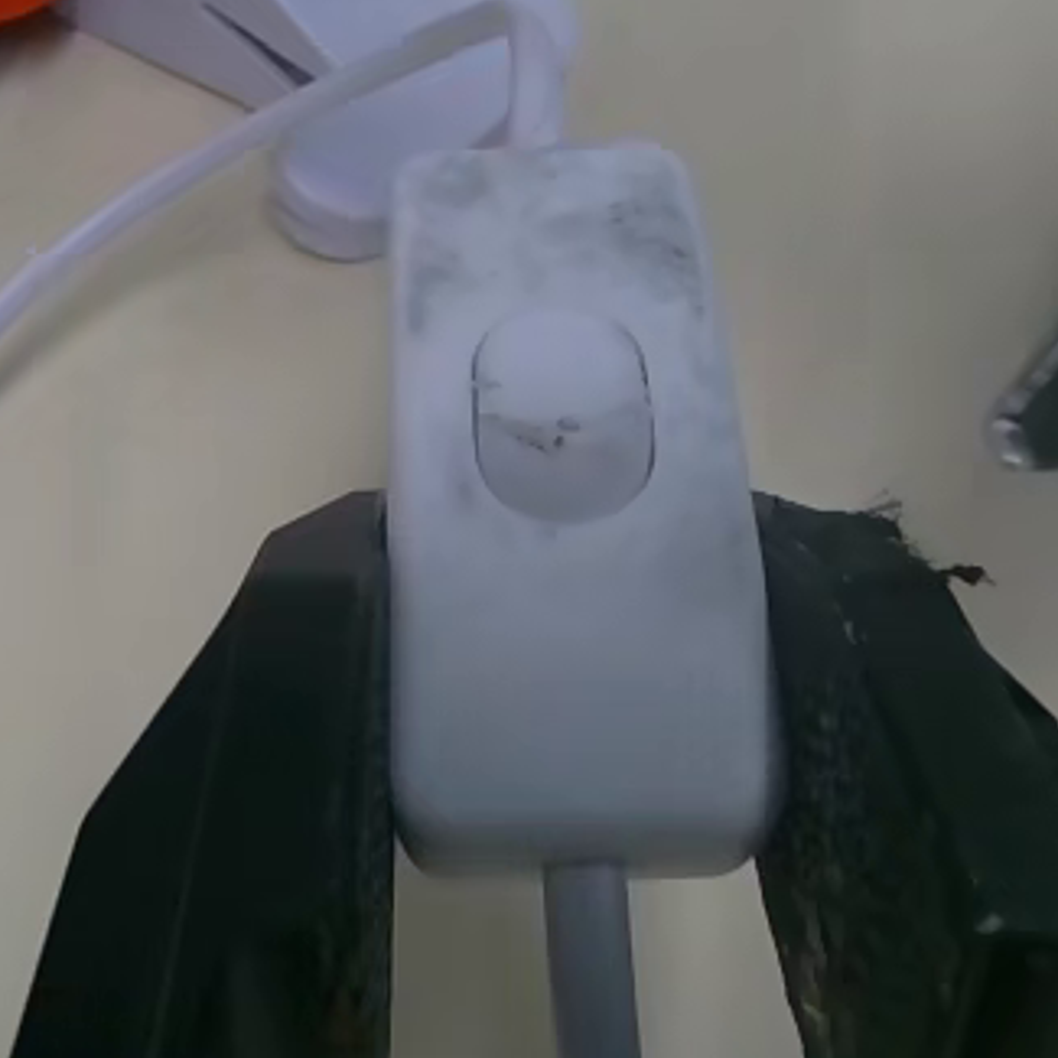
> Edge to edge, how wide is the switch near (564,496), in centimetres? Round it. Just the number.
1
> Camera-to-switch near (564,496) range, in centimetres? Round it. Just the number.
8
